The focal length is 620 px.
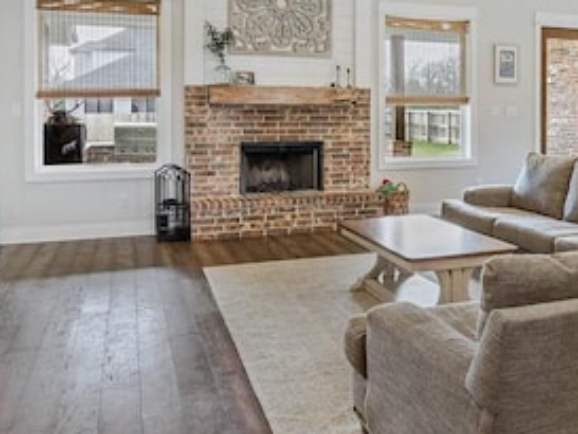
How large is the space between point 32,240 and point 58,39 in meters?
1.85

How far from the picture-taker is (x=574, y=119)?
7536 mm

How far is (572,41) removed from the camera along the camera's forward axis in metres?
7.40

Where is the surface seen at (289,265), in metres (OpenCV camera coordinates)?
(0.03, 0.35, 4.95)

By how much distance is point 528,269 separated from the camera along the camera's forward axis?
156 cm

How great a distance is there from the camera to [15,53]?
227 inches

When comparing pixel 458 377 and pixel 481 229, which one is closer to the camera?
pixel 458 377

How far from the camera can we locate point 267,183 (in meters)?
6.54

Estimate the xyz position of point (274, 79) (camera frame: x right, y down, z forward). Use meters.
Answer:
(-0.13, -1.42, 6.30)

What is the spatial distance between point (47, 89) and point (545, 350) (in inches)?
218

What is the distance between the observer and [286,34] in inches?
247

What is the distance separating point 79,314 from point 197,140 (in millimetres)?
2524

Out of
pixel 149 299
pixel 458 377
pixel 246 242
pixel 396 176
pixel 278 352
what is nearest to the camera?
pixel 458 377

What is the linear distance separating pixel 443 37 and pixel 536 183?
295cm

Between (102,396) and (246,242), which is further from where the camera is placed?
(246,242)

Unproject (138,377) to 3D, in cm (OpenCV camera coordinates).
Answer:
(-66, 71, 309)

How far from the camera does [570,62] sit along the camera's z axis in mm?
7429

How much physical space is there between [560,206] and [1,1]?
5.07 metres

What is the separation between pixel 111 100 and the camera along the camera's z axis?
6131mm

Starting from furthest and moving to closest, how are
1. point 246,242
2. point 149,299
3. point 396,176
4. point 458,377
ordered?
point 396,176
point 246,242
point 149,299
point 458,377

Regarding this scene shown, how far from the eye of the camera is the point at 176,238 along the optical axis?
6053mm

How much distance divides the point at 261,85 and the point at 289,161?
89 cm

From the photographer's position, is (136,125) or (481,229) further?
(136,125)
